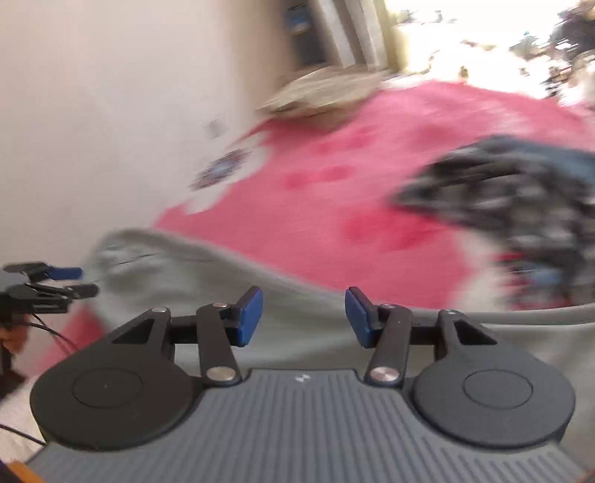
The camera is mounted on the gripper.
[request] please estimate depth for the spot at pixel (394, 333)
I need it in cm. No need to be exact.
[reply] 8
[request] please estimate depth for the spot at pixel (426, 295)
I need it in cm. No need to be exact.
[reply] 26
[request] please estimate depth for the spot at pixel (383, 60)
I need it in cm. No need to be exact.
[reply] 147
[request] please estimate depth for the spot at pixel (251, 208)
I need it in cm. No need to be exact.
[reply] 40
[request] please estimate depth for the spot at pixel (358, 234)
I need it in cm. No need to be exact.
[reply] 33
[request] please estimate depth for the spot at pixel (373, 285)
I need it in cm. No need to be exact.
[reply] 28
